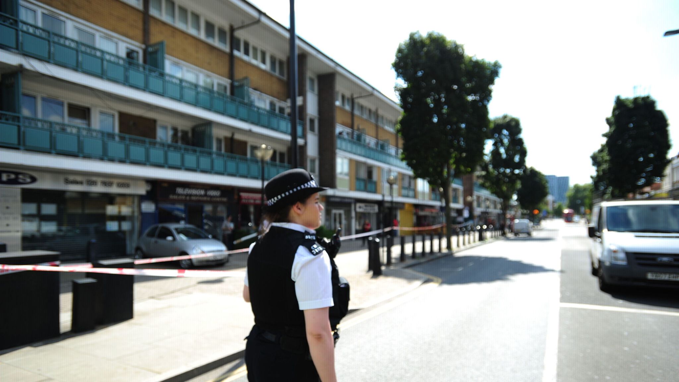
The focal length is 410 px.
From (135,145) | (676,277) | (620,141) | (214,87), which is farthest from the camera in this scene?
(620,141)

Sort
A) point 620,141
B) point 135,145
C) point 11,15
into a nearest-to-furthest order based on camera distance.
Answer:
1. point 11,15
2. point 135,145
3. point 620,141

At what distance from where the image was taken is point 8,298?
4969mm

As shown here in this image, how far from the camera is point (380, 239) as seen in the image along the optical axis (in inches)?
1047

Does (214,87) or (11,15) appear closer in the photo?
(11,15)

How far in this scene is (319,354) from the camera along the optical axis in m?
1.69

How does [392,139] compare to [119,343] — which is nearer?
[119,343]

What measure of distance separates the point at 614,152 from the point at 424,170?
19701 mm

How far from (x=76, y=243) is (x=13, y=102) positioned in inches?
206

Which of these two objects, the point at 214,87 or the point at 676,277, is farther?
the point at 214,87

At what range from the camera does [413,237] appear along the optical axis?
15836 millimetres

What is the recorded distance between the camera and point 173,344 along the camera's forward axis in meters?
5.25

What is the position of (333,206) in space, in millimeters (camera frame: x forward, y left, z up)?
(29719, 469, -1119)

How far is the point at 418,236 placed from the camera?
129ft

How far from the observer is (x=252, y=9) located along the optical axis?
67.0ft

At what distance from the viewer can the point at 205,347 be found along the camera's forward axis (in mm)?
5172

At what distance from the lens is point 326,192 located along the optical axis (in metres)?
27.1

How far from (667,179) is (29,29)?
176 feet

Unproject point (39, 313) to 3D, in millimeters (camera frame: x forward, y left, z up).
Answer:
(5340, 3907, -1602)

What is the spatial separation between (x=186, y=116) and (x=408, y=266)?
11625mm

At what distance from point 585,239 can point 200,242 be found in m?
28.2

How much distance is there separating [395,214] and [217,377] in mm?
35972

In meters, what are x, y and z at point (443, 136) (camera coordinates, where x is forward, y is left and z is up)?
(22.08, -5.61, 2.96)
